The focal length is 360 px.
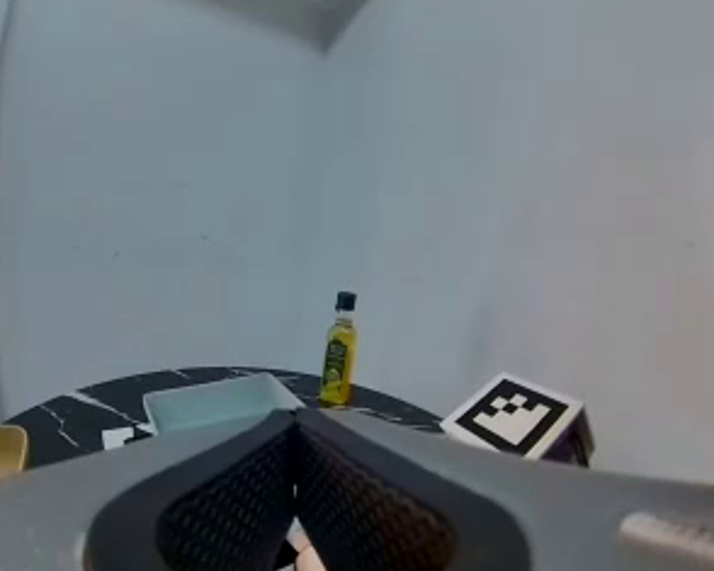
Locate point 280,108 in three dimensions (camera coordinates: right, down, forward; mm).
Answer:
(-231, -553, 1038)

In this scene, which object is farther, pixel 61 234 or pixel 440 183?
pixel 440 183

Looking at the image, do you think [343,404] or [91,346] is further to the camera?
[91,346]

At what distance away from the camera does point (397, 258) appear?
1022 mm

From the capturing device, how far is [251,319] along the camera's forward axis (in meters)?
1.15

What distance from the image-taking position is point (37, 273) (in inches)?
25.29

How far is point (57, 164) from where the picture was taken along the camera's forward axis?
2.028 feet

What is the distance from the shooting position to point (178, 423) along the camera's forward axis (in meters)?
0.38

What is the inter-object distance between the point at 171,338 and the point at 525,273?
91.8cm

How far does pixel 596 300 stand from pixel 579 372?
158 mm

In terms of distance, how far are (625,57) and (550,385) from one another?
2.348 feet

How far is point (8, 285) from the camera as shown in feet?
1.96

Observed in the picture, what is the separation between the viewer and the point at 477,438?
21.6 centimetres

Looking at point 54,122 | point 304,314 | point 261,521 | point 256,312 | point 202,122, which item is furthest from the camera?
point 304,314

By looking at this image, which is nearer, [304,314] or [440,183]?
[440,183]

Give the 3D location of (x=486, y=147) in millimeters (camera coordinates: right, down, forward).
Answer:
(319, -323, 828)

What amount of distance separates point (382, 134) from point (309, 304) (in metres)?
0.61

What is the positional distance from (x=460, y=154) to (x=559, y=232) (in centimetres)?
30.4

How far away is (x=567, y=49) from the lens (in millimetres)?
674

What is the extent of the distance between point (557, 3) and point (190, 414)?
106.3 cm

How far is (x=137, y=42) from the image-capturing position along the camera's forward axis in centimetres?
66.9

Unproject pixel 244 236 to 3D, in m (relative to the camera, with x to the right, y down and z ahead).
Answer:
(-0.336, -0.142, 1.049)

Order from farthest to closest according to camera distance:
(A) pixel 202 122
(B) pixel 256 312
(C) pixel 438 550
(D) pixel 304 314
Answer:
(D) pixel 304 314
(B) pixel 256 312
(A) pixel 202 122
(C) pixel 438 550
